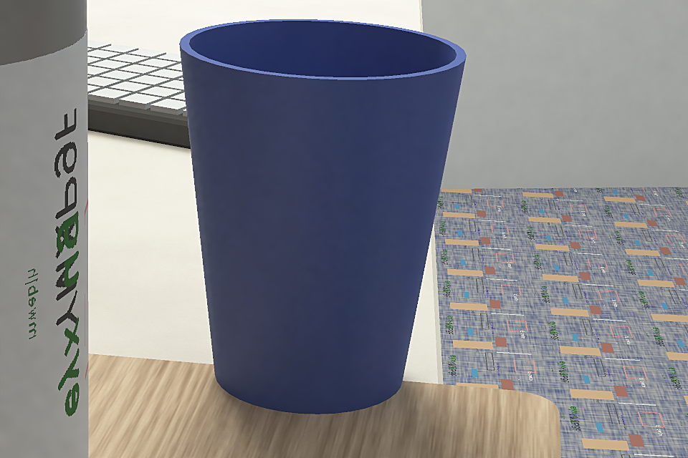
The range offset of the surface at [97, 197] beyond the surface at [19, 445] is 42.7 centimeters.
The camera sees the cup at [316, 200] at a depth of 48.3 centimeters.
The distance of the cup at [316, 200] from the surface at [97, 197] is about 26.3 centimeters.
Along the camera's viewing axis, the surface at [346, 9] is 118.8 centimeters out.
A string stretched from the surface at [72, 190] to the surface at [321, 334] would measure 21.1 centimeters.
